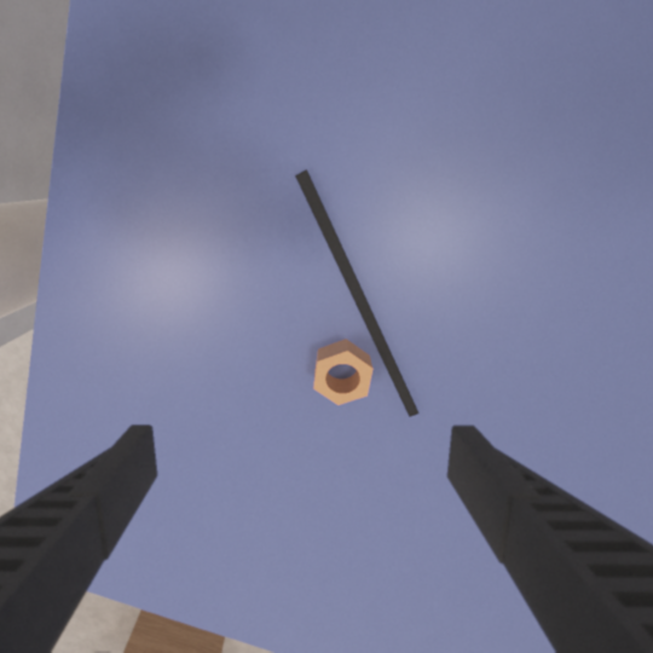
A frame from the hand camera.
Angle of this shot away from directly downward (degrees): 23
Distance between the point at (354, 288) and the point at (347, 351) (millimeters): 43
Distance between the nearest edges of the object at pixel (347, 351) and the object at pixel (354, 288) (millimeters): 7
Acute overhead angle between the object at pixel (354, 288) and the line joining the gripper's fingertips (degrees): 63
